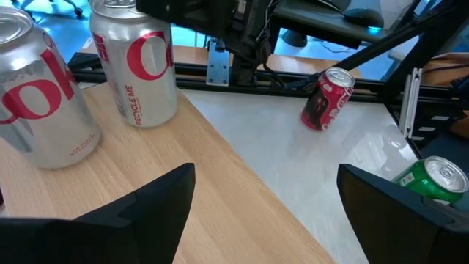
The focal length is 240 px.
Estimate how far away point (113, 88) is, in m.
0.221
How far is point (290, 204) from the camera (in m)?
0.388
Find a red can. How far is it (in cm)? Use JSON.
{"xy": [333, 92], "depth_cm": 41.7}
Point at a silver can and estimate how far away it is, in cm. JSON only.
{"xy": [130, 35], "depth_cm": 17.9}
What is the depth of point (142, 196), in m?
0.074
